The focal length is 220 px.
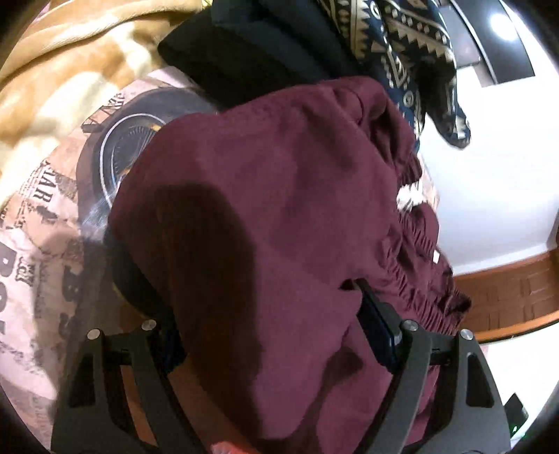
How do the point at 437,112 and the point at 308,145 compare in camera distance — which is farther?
the point at 437,112

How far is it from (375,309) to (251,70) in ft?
0.562

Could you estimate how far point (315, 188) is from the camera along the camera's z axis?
0.272ft

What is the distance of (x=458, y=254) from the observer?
61.82 inches

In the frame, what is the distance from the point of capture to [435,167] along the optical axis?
119.5 centimetres

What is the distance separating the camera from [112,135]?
0.315ft

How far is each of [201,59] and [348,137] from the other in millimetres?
140

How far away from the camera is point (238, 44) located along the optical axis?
111 mm

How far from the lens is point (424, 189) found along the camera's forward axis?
0.615 meters

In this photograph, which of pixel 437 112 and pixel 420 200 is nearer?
pixel 437 112

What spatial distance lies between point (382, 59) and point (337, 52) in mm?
29

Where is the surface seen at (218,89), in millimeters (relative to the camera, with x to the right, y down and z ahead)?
(-51, -113, 145)

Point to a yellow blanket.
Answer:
(70, 63)

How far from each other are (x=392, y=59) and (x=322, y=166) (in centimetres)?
9.0

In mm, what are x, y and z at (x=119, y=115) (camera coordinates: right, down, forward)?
(-107, -74, 99)

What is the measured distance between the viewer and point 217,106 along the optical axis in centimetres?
14.8

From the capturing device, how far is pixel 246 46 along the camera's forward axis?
4.42 inches
